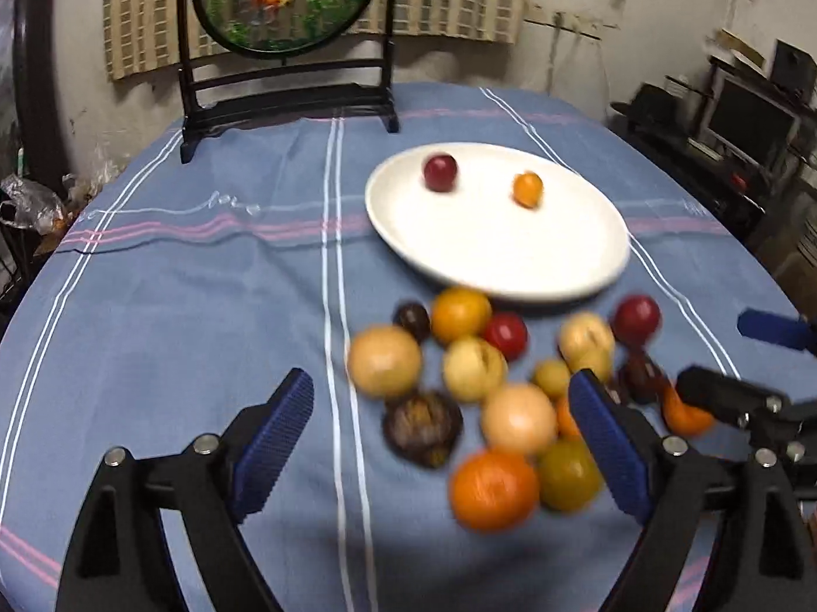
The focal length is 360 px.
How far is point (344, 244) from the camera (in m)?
0.311
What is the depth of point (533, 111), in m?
0.619
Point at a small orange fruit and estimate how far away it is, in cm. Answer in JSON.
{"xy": [496, 489], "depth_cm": 14.3}
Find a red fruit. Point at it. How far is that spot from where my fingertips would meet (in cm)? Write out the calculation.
Where the fingertips would meet: pixel (438, 366), depth: about 13.1 cm
Red fruit: pixel (505, 330), depth: about 22.5 cm
Forward = object depth - fingertip depth = 22.5 - 13.1 = 9.4 cm
Right of the fingertips: about 4.3 cm
Down from the fingertips: about 0.2 cm
Distance = sqrt(forward^2 + right^2 + down^2) = sqrt(9.4^2 + 4.3^2 + 0.2^2) = 10.3 cm
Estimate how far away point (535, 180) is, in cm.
35.9
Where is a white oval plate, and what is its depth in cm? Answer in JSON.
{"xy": [470, 236], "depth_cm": 33.0}
